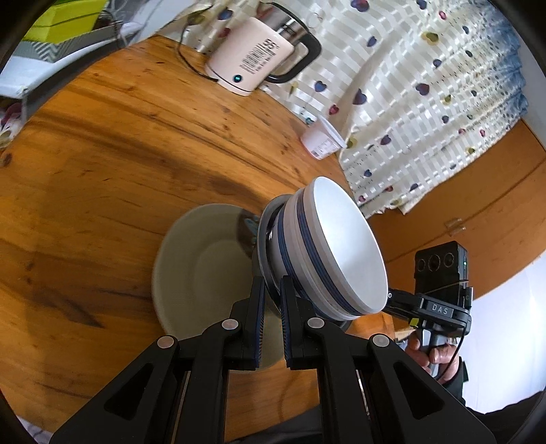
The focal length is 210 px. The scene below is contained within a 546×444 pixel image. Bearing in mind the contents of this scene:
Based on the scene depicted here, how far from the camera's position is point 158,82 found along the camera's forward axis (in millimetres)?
245

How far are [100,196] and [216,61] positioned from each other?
411 mm

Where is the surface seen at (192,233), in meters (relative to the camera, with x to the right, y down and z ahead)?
(-0.062, 0.004, 0.158)

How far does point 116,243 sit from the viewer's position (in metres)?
0.136

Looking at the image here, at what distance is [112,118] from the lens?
0.547 feet

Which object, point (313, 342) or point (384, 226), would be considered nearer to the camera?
point (313, 342)

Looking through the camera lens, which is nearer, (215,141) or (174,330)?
(174,330)

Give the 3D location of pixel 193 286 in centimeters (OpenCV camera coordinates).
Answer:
(-5.7, 4.2, 14.3)

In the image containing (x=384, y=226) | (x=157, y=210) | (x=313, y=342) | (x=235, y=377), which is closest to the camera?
(x=313, y=342)

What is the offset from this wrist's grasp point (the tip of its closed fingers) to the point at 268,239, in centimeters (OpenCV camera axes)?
(-0.2, -2.8, 0.9)

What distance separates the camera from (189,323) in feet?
0.408

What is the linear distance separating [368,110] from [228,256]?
0.724 meters

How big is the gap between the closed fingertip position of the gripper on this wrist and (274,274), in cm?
0.7

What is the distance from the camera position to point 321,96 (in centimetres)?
64.0

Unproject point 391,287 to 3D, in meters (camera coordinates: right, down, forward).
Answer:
(0.680, 0.330, 1.010)

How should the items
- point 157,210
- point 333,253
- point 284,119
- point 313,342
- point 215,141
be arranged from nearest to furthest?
point 313,342 → point 333,253 → point 157,210 → point 215,141 → point 284,119

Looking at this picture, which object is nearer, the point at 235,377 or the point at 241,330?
the point at 241,330

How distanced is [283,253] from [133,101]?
10.93 inches

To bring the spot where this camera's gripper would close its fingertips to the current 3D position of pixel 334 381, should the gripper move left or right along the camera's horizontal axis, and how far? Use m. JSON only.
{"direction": "right", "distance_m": 0.019}

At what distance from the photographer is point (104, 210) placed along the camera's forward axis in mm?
137

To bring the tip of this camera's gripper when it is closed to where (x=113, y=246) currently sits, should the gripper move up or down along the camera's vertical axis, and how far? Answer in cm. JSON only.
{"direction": "up", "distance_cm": 2.0}

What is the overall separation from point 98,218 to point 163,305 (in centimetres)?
9.5

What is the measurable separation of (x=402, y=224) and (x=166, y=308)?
125.6 centimetres

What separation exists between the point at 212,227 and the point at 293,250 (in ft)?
0.281

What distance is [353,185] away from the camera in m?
1.126

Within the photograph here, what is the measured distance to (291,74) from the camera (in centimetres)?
44.2

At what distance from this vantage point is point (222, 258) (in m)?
0.176
